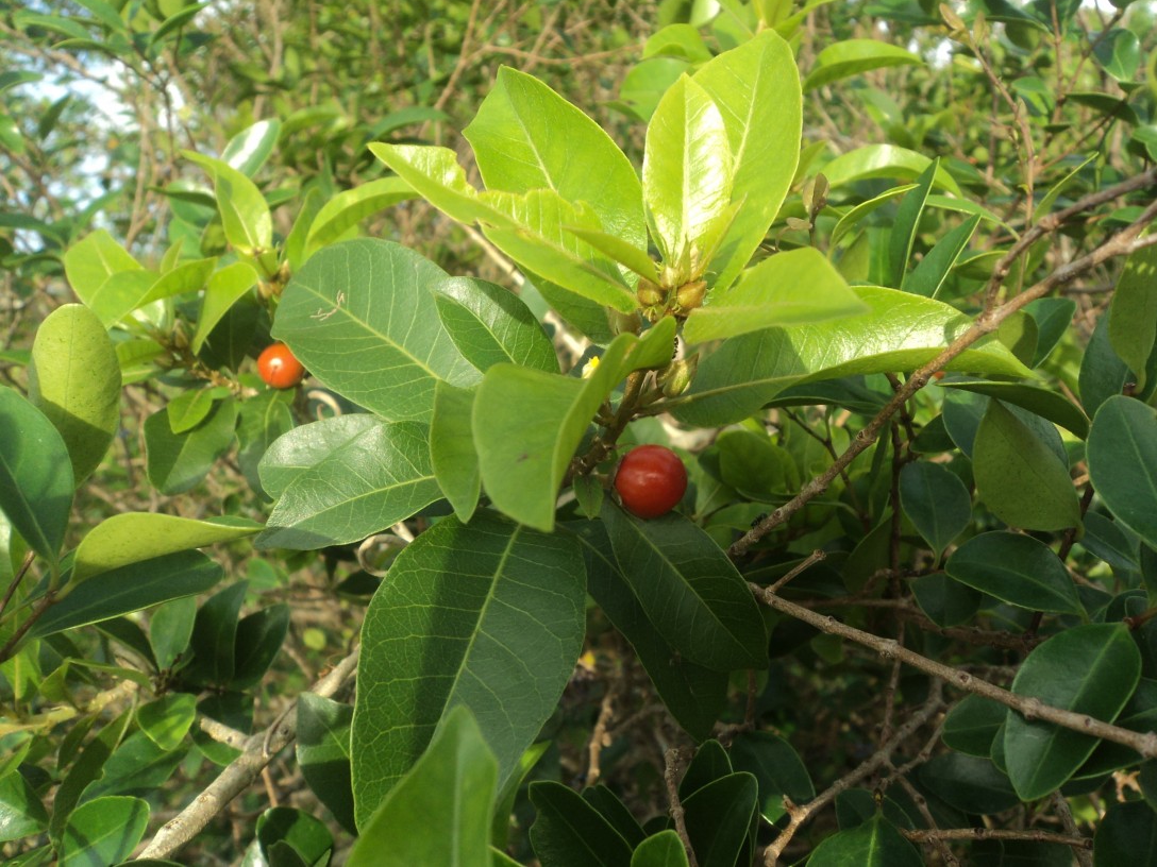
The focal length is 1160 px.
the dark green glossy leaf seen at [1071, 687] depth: 23 centimeters
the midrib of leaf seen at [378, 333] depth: 27 centimeters
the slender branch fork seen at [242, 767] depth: 26 centimeters
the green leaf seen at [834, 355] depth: 23 centimeters
